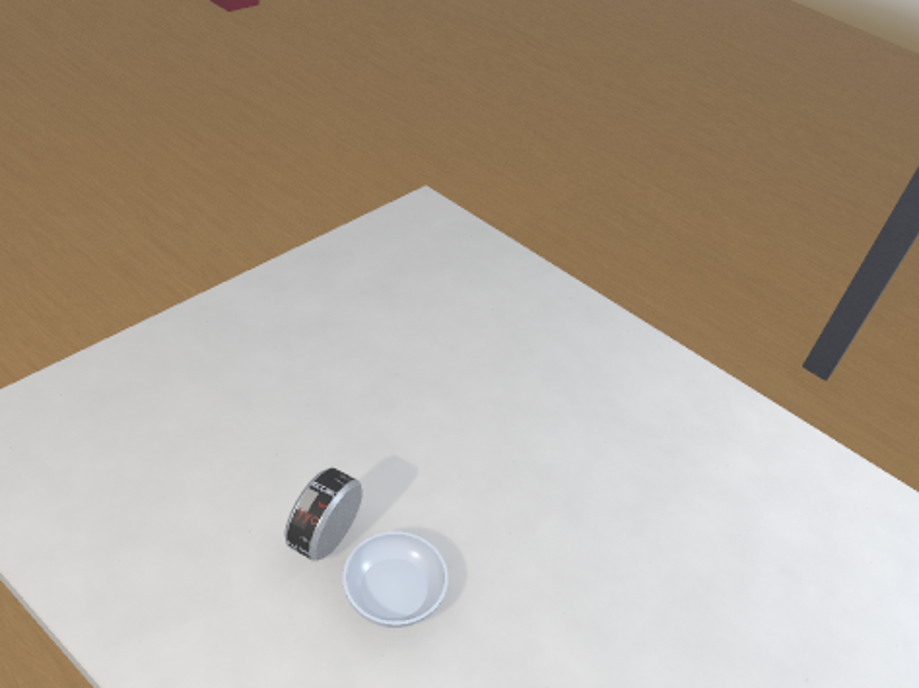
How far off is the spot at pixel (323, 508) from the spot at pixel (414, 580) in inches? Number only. 4.8
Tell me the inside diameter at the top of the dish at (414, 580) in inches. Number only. 3.7
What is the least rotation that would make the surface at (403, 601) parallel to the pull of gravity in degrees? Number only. 90
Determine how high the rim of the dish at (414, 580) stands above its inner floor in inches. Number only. 0.8
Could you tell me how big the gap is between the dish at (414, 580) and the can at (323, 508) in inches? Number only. 0.8
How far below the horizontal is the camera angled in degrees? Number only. 43
